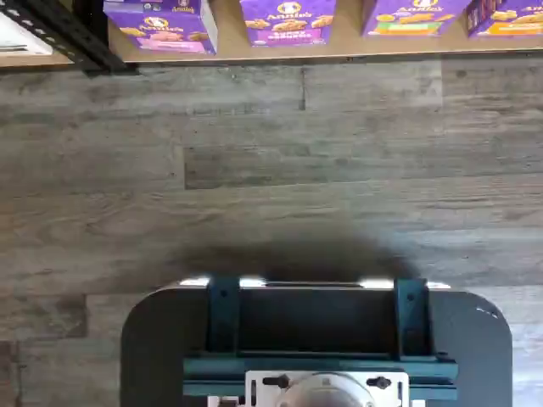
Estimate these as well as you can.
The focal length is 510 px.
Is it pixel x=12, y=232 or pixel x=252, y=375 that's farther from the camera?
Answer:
pixel x=12, y=232
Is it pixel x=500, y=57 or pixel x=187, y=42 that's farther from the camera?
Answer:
pixel x=500, y=57
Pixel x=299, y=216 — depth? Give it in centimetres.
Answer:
approx. 98.9 centimetres
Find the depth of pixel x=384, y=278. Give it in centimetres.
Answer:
approx. 98.3 centimetres
